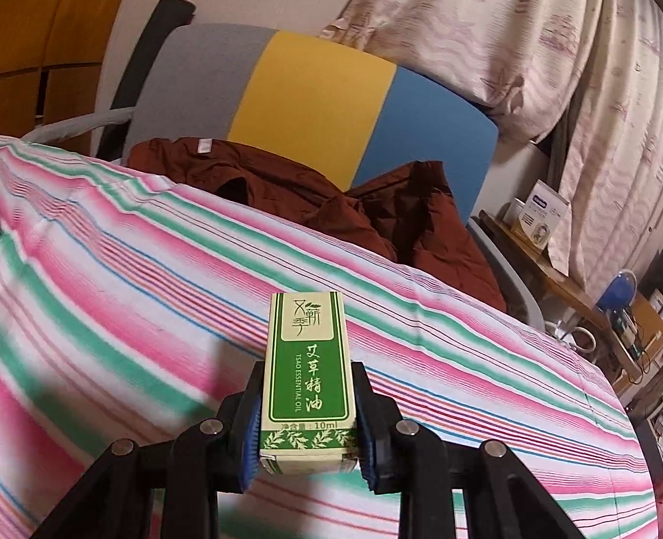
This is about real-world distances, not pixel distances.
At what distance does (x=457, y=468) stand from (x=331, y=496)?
0.261ft

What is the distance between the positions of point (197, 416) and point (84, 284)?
0.117 meters

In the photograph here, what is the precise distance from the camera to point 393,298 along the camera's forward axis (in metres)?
0.282

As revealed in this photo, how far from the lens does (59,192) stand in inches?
8.01

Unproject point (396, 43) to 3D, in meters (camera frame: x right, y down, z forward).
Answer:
(0.225, -0.729, 0.739)

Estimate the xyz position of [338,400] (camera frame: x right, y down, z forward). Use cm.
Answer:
(0.3, 4.3, 9.1)

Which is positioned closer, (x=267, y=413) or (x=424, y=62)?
(x=267, y=413)

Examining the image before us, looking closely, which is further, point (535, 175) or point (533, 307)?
point (535, 175)

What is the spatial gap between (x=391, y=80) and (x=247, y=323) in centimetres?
83.0

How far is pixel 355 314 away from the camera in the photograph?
24.0 centimetres

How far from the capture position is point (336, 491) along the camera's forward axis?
116 mm

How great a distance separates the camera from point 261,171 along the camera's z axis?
2.401 ft

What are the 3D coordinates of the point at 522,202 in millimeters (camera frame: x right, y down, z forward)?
(792, -289, 1030)

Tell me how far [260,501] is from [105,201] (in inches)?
11.08

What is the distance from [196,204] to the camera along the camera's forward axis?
11.27 inches

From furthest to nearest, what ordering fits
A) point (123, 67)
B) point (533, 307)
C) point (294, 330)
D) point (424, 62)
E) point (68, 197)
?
point (123, 67) > point (424, 62) > point (533, 307) > point (68, 197) > point (294, 330)

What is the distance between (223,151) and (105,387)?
744 millimetres

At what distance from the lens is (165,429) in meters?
0.106

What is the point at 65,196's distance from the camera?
7.91 inches

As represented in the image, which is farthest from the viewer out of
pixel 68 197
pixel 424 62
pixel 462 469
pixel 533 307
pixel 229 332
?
pixel 424 62

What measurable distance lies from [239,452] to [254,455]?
0.011 metres

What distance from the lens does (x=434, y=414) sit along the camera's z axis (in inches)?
7.13

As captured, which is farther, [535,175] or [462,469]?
[535,175]
